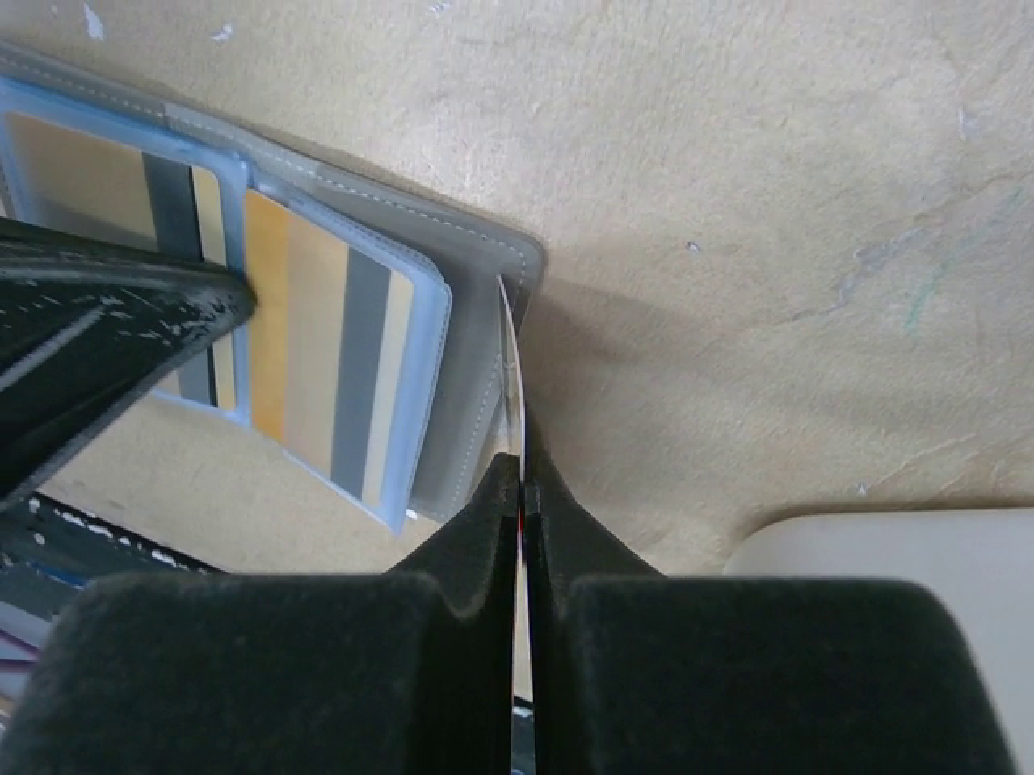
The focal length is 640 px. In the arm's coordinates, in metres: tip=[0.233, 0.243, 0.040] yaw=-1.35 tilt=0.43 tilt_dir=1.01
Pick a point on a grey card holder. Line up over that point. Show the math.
Grey card holder: at (472, 249)
Going straight down, the gripper lands at: (559, 391)
Error right in the image ≈ -0.023 m
Error up in the image ≈ 0.039 m
Image right, in the arm's axes = (cos(yaw), sin(yaw)) = (cos(-1.35), sin(-1.35)) = (0.219, -0.976)
Image up, in the arm's axes = (-sin(yaw), cos(yaw)) = (0.976, 0.219)
Move = error right × image right + error up × image up = -0.023 × (0.219, -0.976) + 0.039 × (0.976, 0.219) = (0.033, 0.031) m
New position = tip + move = (0.233, 0.243) + (0.033, 0.031) = (0.266, 0.274) m
Length of the move = √(0.033² + 0.031²) = 0.045 m
Lined up to begin with (within 0.02 m)? 0.045 ≥ 0.02, so no
